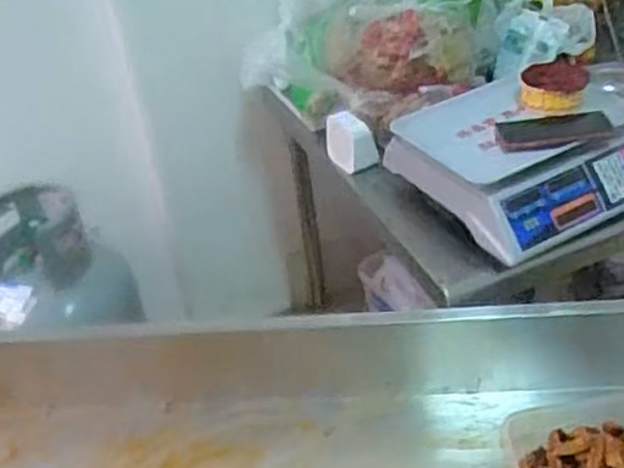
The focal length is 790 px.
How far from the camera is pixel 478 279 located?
3.361ft

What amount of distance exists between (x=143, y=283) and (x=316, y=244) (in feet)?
1.22

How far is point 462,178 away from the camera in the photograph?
1.04 meters

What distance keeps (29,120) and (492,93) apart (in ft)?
3.47

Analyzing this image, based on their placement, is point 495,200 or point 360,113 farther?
point 360,113

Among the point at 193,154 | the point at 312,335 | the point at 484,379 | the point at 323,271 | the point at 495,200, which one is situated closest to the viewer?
the point at 495,200

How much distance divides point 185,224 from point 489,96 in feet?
2.40

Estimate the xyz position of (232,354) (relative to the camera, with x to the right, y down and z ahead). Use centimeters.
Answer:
(-12.2, 18.5, 123.5)

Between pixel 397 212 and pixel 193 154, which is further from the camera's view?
pixel 193 154

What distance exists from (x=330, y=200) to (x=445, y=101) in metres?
0.49

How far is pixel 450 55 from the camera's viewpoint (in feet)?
3.86

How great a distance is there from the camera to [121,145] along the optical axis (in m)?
1.53

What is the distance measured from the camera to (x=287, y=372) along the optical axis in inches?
48.72

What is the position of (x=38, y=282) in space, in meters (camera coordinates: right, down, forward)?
(-0.464, 0.082, 1.379)

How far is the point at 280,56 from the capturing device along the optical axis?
51.04 inches

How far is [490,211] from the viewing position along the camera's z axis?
1.01m

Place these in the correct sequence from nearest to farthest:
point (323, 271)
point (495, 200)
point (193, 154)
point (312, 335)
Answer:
point (495, 200) < point (312, 335) < point (193, 154) < point (323, 271)

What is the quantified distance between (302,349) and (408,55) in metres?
0.48

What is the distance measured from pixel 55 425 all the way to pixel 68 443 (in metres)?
0.04

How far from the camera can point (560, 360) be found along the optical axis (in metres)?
1.14

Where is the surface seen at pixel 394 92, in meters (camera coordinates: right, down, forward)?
(0.124, -0.214, 1.188)

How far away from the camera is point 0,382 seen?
45.80 inches

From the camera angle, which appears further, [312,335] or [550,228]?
[312,335]
